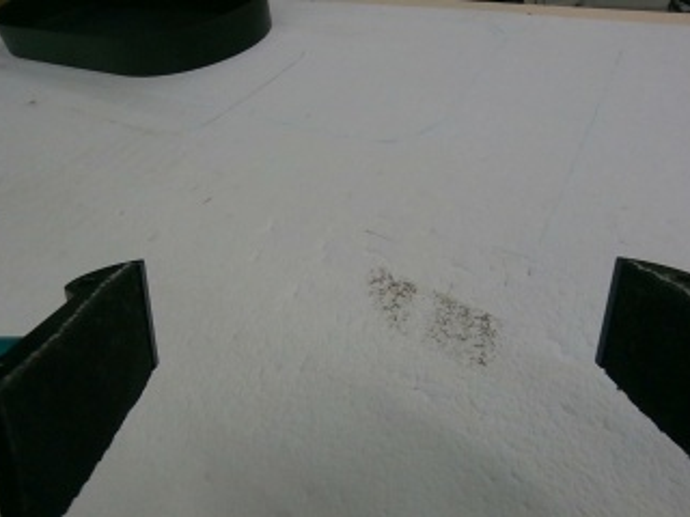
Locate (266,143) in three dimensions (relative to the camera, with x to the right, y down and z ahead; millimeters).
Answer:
(-44, -65, 261)

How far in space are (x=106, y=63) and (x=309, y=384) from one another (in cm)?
33.5

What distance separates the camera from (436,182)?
220 mm

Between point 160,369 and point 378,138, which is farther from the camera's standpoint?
point 378,138

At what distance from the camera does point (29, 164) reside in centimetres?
27.4

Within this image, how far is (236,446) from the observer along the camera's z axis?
13.8 cm

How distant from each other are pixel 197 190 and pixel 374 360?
0.135 metres

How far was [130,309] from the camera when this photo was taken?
0.084 metres

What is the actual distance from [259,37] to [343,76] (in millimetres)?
112

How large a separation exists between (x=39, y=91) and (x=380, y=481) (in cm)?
38.9

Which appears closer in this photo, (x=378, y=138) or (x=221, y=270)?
(x=221, y=270)

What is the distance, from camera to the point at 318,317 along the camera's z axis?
0.170m

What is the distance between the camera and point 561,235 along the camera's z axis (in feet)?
0.615

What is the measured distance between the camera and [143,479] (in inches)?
5.25

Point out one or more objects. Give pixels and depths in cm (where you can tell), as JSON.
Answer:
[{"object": "black oval tray", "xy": [132, 33]}, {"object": "white counter", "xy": [516, 138], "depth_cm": 23.9}]

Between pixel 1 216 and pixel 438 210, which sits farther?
pixel 1 216

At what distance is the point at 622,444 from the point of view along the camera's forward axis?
129 mm

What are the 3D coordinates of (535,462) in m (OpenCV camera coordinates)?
(0.051, 0.055, 0.128)
